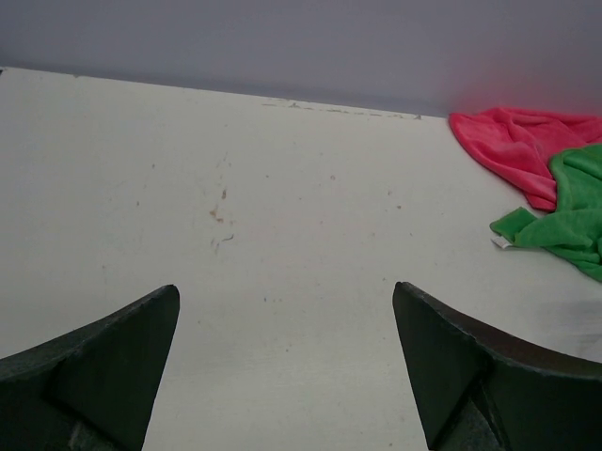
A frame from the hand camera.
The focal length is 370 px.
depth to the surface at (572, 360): 7 centimeters
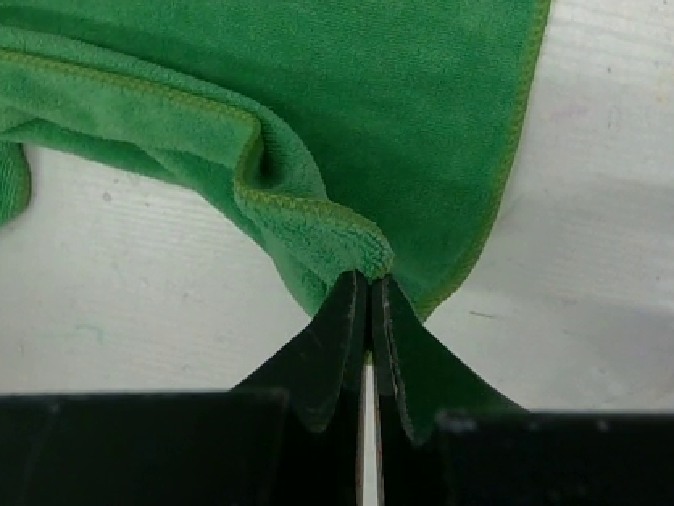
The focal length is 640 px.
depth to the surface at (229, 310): 27 centimeters
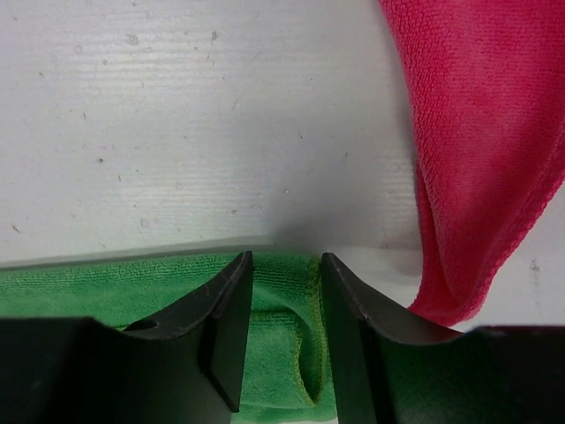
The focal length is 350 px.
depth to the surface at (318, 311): 16 centimeters
